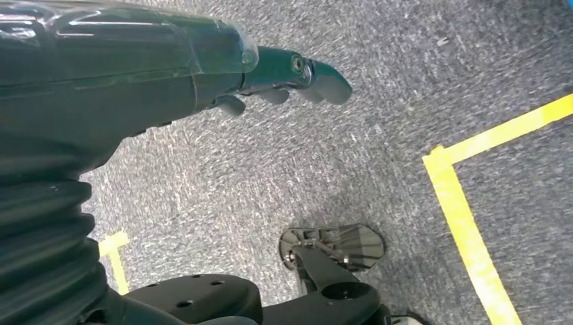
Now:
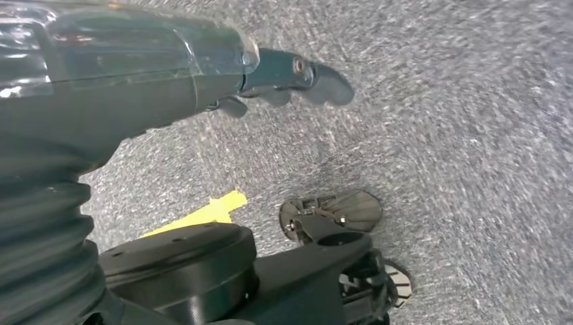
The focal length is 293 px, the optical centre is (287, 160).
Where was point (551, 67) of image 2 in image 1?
out of view
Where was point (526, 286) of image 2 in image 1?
out of view
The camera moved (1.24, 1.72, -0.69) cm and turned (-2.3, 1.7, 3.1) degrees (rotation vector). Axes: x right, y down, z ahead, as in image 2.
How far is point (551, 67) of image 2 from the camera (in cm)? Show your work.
Same point in image 1: out of view, so can't triangulate
Depth by eye ≈ 35.0 cm
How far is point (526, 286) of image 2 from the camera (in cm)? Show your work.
Same point in image 1: out of view, so can't triangulate
Depth by eye ≈ 36.3 cm
